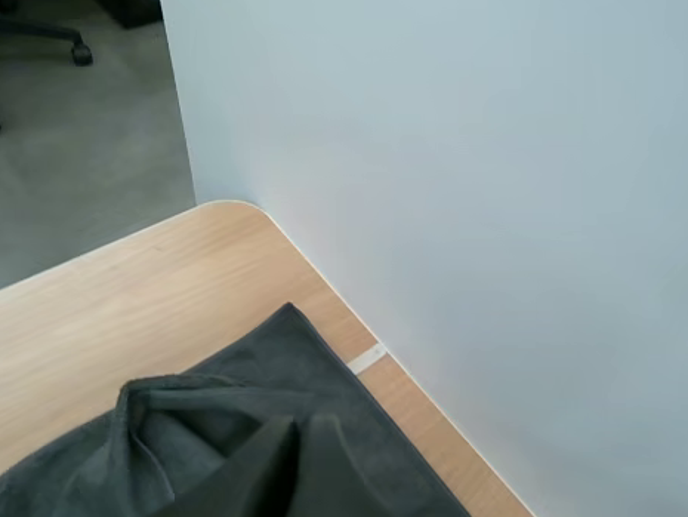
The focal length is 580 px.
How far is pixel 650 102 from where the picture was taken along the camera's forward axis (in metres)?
0.192

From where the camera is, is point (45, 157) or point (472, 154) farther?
point (45, 157)

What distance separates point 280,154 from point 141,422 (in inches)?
9.01

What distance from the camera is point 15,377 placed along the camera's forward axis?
428 millimetres

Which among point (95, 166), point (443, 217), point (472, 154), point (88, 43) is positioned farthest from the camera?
point (88, 43)

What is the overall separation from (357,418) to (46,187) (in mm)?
1333

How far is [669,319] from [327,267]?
307mm

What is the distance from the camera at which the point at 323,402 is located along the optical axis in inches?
17.16

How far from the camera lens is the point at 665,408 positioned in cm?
25.1

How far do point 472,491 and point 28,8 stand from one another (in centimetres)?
216.7

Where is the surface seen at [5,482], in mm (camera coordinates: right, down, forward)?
(-221, 146, 375)

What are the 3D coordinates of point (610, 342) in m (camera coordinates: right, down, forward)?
(0.125, 0.040, 0.261)

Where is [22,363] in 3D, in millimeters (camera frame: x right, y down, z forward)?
(-240, 79, 435)

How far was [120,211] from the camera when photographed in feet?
4.774

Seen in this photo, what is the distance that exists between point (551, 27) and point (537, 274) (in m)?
0.118

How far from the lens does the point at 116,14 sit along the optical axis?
199.0 cm

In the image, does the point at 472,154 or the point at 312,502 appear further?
the point at 472,154

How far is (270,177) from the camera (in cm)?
50.6

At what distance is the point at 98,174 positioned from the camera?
152.5cm

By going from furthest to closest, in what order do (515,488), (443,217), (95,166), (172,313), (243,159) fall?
(95,166)
(243,159)
(172,313)
(515,488)
(443,217)

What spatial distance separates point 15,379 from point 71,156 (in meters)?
1.281

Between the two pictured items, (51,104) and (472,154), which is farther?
(51,104)

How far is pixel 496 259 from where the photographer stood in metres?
0.303
